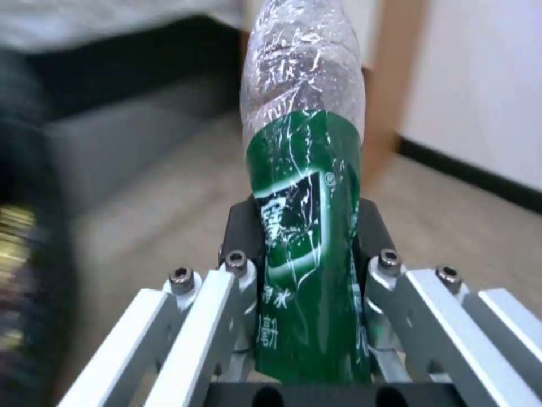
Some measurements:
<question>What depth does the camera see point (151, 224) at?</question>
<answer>68.3cm</answer>
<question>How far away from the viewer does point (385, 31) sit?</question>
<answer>57.4cm</answer>
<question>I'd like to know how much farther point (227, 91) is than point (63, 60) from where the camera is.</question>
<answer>45.8cm</answer>
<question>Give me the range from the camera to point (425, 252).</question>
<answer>64.0cm</answer>
